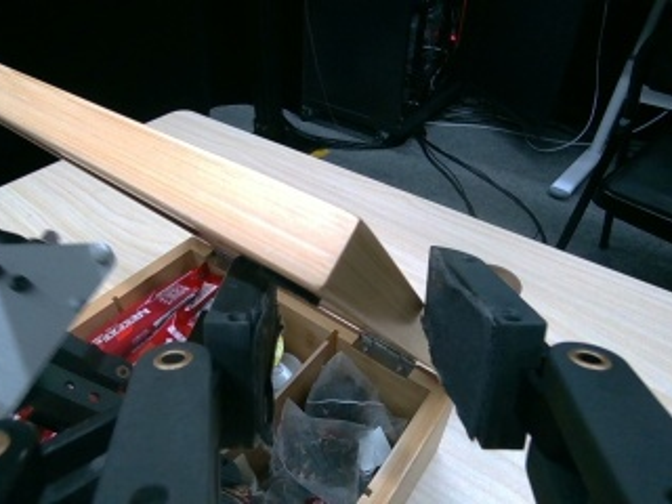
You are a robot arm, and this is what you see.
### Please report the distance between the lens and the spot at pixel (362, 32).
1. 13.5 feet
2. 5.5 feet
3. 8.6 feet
2

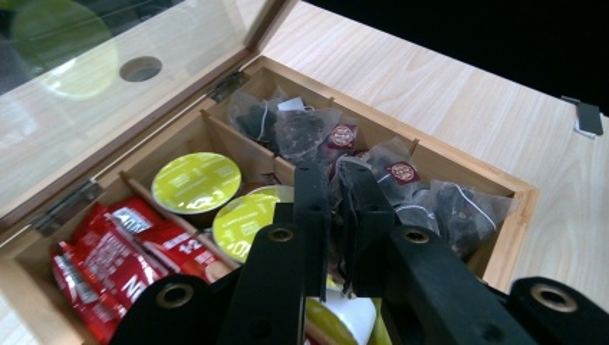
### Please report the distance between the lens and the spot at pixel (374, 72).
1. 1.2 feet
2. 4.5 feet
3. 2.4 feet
1

